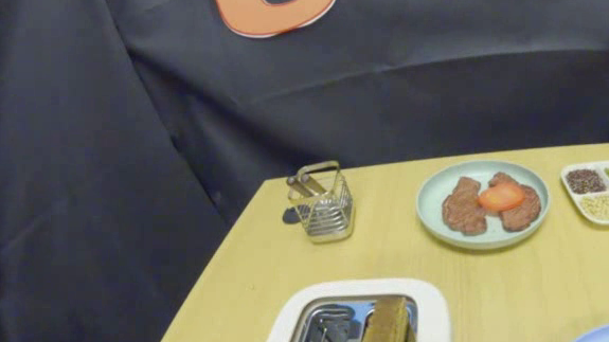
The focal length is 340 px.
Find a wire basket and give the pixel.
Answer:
(321,202)

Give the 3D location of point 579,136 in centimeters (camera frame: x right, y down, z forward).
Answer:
(63.0, -12.2, 60.5)

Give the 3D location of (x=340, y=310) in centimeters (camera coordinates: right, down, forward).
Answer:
(2.1, 10.4, 20.5)

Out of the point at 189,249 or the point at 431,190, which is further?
the point at 189,249

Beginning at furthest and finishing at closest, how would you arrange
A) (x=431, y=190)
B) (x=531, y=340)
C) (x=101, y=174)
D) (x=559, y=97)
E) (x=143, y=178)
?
(x=143, y=178) → (x=101, y=174) → (x=559, y=97) → (x=431, y=190) → (x=531, y=340)

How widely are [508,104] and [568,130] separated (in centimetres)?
17.1

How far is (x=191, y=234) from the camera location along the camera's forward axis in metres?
0.902

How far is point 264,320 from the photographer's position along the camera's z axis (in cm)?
41.7

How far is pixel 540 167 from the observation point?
0.503 meters

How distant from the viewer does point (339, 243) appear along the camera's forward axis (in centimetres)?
51.6

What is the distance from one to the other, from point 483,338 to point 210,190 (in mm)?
833

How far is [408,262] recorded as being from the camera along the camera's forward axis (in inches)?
16.80

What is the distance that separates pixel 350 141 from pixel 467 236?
43.2 cm

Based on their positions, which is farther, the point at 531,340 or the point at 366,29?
the point at 366,29

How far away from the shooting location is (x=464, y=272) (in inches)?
14.70

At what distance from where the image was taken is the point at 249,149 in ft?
2.919

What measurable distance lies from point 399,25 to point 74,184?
80.7 cm

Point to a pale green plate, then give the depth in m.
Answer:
[483, 233], 0.410 m

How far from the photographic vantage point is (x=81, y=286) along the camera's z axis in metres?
0.642
